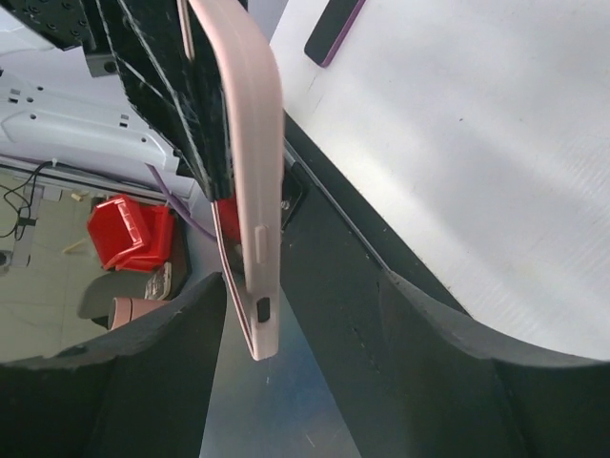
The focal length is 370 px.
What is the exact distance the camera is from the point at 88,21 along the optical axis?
163 mm

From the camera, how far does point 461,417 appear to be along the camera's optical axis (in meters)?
0.071

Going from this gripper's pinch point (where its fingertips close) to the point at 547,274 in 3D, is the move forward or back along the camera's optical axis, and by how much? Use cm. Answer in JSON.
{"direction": "forward", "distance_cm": 9.4}

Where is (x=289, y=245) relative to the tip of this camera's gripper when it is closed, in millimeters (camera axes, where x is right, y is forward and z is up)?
(-21, 339, 2)

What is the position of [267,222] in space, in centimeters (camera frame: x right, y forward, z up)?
(-1.1, 10.8, 0.3)

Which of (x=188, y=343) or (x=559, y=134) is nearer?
(x=188, y=343)

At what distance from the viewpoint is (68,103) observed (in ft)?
1.316

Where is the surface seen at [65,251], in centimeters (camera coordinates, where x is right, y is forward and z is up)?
(-197.0, 301.4, -14.1)

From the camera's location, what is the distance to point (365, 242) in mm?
384

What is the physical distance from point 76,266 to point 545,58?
337.4 cm

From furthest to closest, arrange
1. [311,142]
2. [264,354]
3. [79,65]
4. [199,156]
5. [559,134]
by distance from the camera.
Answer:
[79,65] > [311,142] > [559,134] > [264,354] > [199,156]

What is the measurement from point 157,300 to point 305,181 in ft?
1.633

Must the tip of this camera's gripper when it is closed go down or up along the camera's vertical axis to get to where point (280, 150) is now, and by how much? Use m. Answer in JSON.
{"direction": "up", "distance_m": 0.038}

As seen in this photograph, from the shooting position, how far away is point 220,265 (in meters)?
0.644

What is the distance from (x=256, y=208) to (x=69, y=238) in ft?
11.660

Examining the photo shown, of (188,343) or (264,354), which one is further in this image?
(264,354)

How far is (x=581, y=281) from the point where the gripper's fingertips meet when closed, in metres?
0.189

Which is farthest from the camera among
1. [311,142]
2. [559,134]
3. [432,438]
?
[311,142]

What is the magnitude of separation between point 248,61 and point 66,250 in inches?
138.84

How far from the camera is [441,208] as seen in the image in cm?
31.8

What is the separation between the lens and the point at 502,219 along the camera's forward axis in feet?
0.897

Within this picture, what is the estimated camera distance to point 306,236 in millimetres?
463

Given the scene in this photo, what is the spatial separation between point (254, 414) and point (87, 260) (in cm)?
308.2

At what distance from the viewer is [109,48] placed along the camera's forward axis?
0.171 meters

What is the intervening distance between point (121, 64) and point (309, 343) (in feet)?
1.101

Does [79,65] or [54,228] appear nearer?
[79,65]

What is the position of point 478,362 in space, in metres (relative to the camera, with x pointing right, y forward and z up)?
(0.030, 0.064, -0.022)
